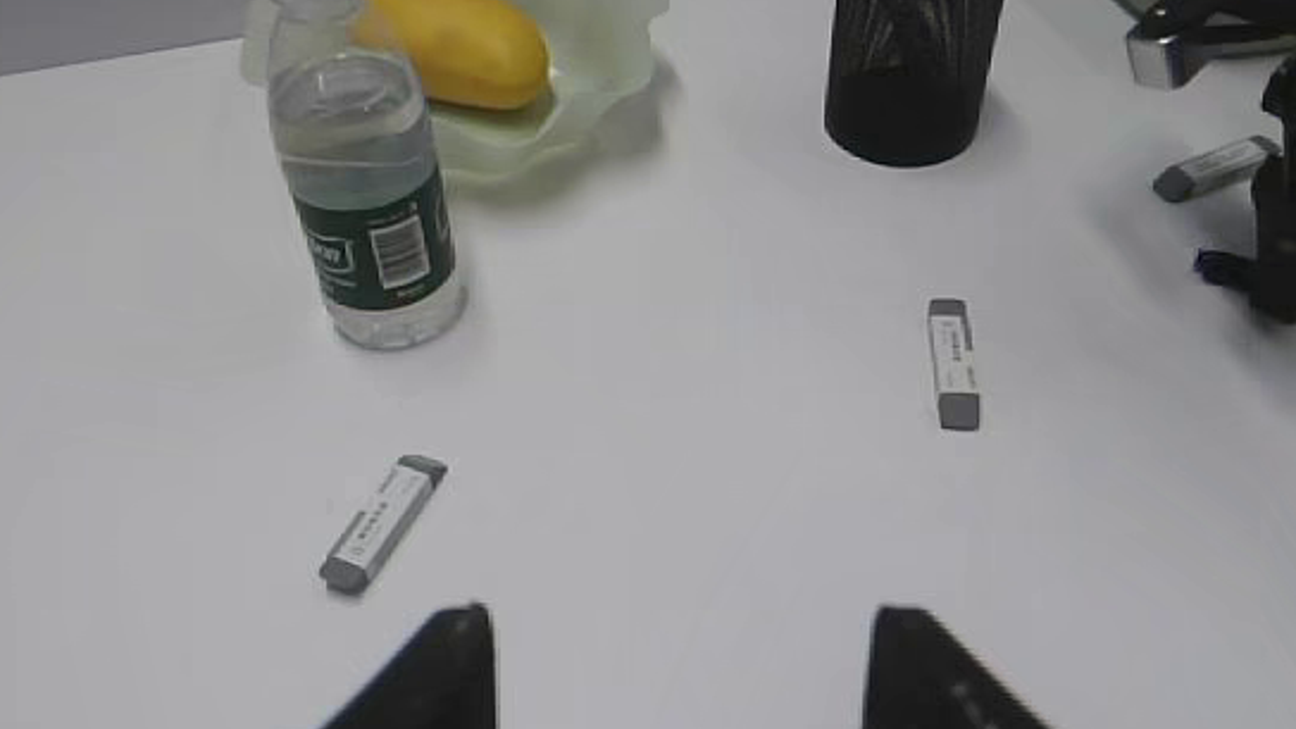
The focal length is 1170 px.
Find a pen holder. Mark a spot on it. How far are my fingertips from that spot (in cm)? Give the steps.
Where the fingertips would meet: at (673, 687), depth ≈ 12.0 cm
Pen holder: at (918, 25), depth ≈ 53.1 cm
Ahead = object depth − fingertip depth = 53.1 − 12.0 = 41.1 cm
Right of the fingertips ≈ 11.8 cm
Down from the fingertips ≈ -19.1 cm
Straight-line distance = √(ahead² + right² + down²) = √(41.1² + 11.8² + (-19.1)²) = 46.8 cm
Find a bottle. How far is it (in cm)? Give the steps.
Location: (351, 127)
Opposite edges: (280, 153), (428, 108)
Apparent size = √((428 − 280)² + (153 − 108)²) = 155 px
Physical size ≈ 5.7 cm
Depth = focal length × physical size / apparent size = 1170 × 5.7 / 155 = 43.0 cm
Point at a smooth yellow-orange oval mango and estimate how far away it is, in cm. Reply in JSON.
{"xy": [477, 51], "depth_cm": 58.6}
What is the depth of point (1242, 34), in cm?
43.7
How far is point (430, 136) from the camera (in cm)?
46.1
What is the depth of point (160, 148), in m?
0.608
